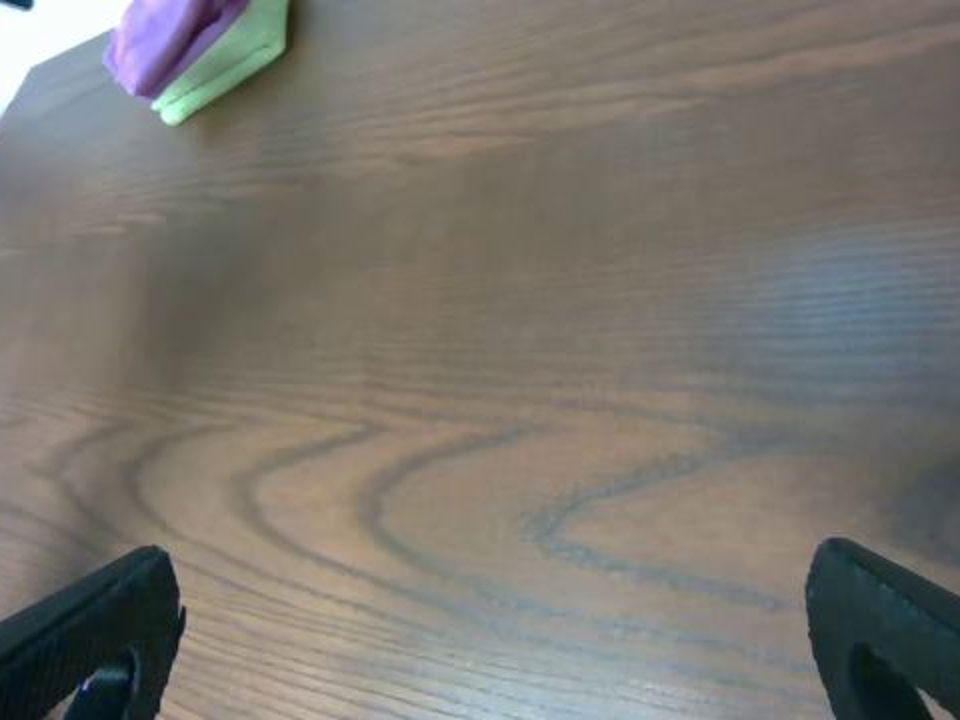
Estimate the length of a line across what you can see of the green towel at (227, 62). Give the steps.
Actual size ~ 4.1 cm
Opposite edges: (210, 46), (245, 79)
Size in the image = sqrt((245 - 210)**2 + (79 - 46)**2) = 48 px
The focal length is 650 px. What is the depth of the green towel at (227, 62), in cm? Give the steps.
Distance from the camera = focal length * actual size / size in the image = 650 * 4.1 / 48 = 55.5 cm
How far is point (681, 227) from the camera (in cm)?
31.1
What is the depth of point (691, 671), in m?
0.234
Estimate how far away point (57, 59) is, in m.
0.889
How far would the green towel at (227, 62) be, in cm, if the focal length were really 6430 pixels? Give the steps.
Distance from the camera = focal length * actual size / size in the image = 6430 * 4.1 / 48 = 549.2 cm
